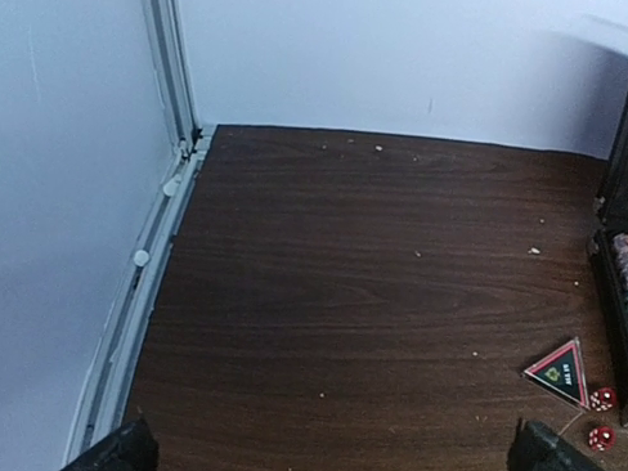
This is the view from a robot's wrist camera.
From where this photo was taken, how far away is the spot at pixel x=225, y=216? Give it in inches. about 17 in
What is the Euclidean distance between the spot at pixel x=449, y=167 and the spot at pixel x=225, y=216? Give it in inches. about 10 in
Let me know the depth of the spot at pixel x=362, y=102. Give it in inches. about 20 in
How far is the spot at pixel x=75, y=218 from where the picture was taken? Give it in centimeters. about 33 cm
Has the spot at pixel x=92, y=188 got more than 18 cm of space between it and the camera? yes
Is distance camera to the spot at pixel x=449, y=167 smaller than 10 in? no
